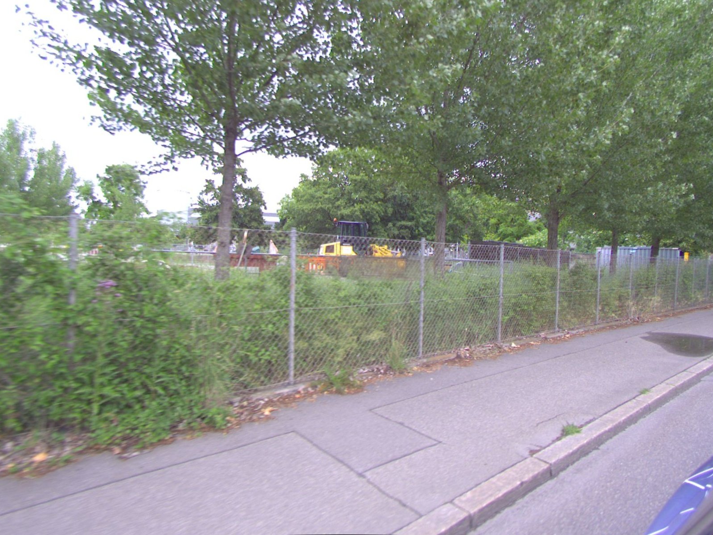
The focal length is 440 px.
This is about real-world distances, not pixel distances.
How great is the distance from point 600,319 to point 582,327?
1380 millimetres

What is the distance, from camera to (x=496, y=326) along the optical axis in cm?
741

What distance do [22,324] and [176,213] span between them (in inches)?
54.2

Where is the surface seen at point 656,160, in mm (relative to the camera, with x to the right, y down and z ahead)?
(7957, -2725, 11945)

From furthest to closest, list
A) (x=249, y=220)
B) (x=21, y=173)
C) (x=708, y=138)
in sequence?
(x=249, y=220), (x=21, y=173), (x=708, y=138)

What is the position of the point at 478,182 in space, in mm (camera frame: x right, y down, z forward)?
(2475, -1663, 9023)

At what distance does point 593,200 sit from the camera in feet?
38.9

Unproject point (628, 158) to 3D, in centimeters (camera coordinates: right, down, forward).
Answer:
(621, -238, 1025)

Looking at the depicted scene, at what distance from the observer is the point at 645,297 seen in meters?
12.0

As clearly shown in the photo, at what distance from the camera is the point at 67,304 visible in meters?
3.20

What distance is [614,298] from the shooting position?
10608mm

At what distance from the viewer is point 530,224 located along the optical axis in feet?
184

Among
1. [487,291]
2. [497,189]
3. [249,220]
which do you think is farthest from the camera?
[249,220]

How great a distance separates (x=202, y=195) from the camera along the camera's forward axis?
5086 centimetres

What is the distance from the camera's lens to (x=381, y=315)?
18.6ft

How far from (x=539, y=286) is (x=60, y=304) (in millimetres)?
7431

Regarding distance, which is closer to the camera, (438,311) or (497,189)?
(438,311)

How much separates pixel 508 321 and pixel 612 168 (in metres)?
5.70

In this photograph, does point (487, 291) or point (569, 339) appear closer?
point (487, 291)

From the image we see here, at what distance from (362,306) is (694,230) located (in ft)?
45.5

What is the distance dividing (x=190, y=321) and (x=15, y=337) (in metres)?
1.22

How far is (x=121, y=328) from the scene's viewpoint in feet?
12.2

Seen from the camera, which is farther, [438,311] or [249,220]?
[249,220]
